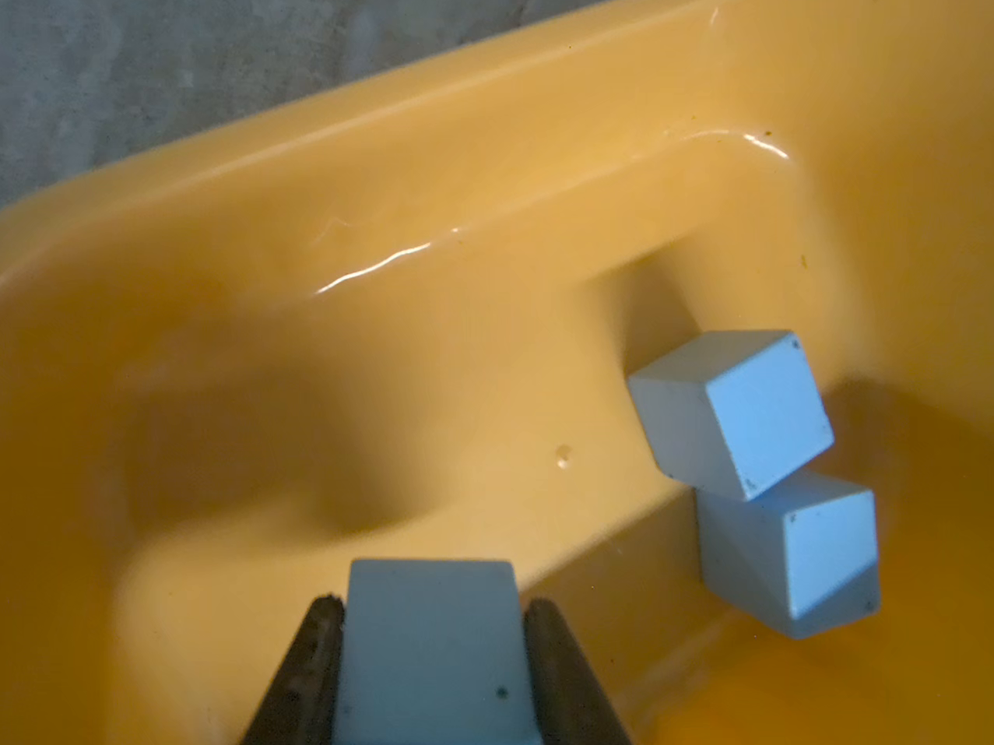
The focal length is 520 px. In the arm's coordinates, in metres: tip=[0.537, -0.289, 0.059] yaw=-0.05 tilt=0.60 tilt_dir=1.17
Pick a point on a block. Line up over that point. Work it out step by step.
Block: at (728, 405)
Spot straight below the gripper: (427, 616)
Offset right in the image ≈ 0.078 m
Offset up in the image ≈ 0.033 m
Image right, in the arm's axes = (cos(yaw), sin(yaw)) = (cos(-0.05), sin(-0.05)) = (0.999, -0.050)
Image up, in the arm's axes = (-sin(yaw), cos(yaw)) = (0.050, 0.999)
Move = offset right × image right + offset up × image up = 0.078 × (0.999, -0.050) + 0.033 × (0.050, 0.999) = (0.080, 0.029) m
New position = tip + move = (0.537, -0.289) + (0.080, 0.029) = (0.617, -0.260) m
Distance to move = √(0.080² + 0.029²) = 0.085 m
Lined up already (within 0.02 m)? 0.085 ≥ 0.02, so no
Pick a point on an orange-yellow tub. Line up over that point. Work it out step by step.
Orange-yellow tub: at (277, 354)
Spot straight below the gripper: (427, 616)
Offset right in the image ≈ -0.028 m
Offset up in the image ≈ 0.046 m
Image right, in the arm's axes = (cos(yaw), sin(yaw)) = (cos(-0.05), sin(-0.05)) = (0.999, -0.050)
Image up, in the arm's axes = (-sin(yaw), cos(yaw)) = (0.050, 0.999)
Move = offset right × image right + offset up × image up = -0.028 × (0.999, -0.050) + 0.046 × (0.050, 0.999) = (-0.026, 0.047) m
New position = tip + move = (0.537, -0.289) + (-0.026, 0.047) = (0.511, -0.242) m
Distance to move = √((-0.026)² + 0.047²) = 0.054 m
Lined up already (within 0.02 m)? 0.054 ≥ 0.02, so no
